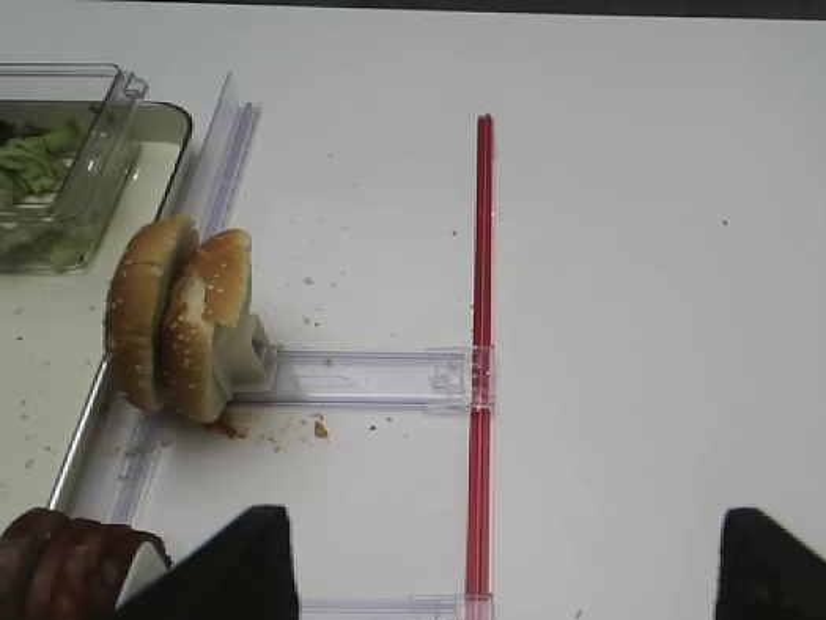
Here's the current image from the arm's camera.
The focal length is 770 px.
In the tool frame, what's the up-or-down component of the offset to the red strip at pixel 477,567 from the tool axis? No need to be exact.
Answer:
Down 143 millimetres
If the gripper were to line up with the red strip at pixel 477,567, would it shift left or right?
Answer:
Left
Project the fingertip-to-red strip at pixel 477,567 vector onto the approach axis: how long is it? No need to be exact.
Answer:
188 millimetres
